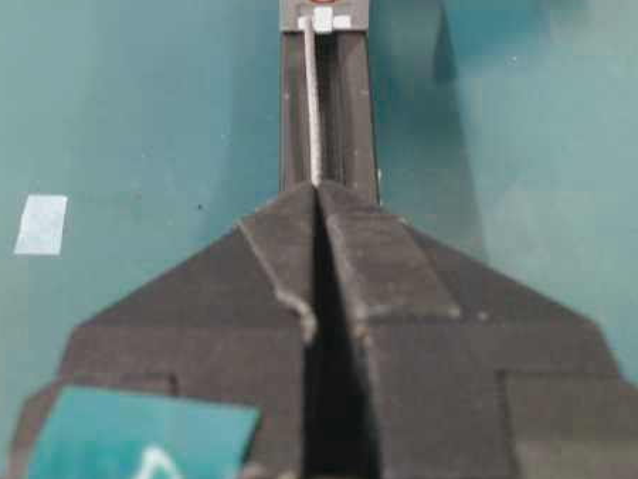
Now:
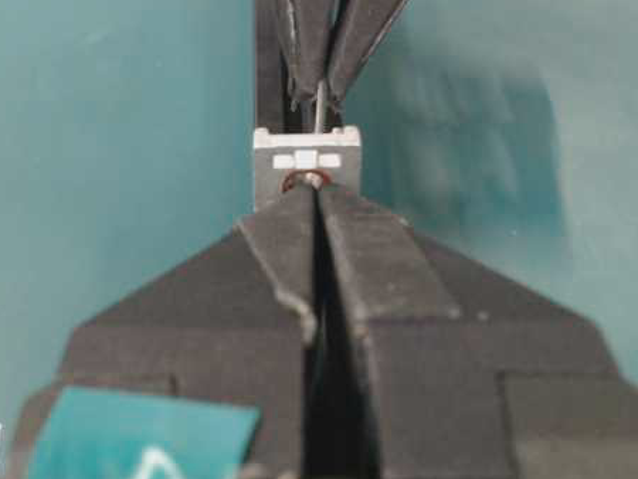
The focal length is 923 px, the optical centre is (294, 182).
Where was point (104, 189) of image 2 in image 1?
[153, 21]
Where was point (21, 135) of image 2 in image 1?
out of view
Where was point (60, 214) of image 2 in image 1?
[115, 41]
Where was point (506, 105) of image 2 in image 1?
out of view
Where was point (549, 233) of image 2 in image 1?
[546, 59]
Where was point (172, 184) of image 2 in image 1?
[212, 18]
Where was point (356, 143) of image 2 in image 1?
out of view
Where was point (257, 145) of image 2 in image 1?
out of view
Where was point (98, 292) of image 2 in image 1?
[148, 100]
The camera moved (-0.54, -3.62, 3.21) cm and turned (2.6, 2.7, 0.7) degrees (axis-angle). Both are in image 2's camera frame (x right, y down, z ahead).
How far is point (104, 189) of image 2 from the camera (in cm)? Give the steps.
Same point in image 1: (153, 21)
Lens distortion: small
With the camera's turn undone = (153, 21) rotated by (-2.6, -2.7, -0.7) degrees = (108, 65)
Disparity in y = 65 − 189 = -124 px
Pixels from centre = 65 − 182 = -117 px
Depth = (focal length × move down − pixels from centre × move ahead) ÷ disparity = (923 × (-3.62) − (-117) × 3.21) ÷ (-124) = (-3341.26 − (-375.57)) ÷ (-124) = -2965.69 ÷ (-124) = 23.9 cm
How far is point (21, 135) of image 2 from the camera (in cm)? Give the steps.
Same point in image 1: out of view, so can't triangulate
Depth by eye ≈ 25.0 cm
